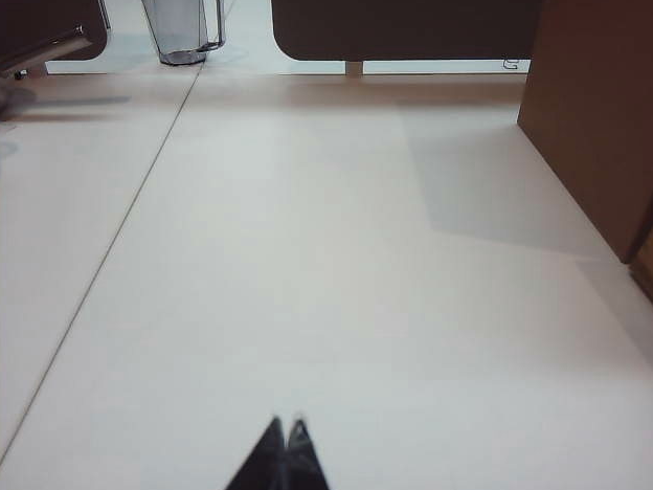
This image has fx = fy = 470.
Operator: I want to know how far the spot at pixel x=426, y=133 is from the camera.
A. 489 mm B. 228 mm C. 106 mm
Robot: A.
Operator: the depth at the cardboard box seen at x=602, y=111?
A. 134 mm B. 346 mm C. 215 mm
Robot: B.
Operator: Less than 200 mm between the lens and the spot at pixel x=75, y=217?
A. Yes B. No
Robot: B.
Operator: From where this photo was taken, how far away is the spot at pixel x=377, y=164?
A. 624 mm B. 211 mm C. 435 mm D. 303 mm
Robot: C.
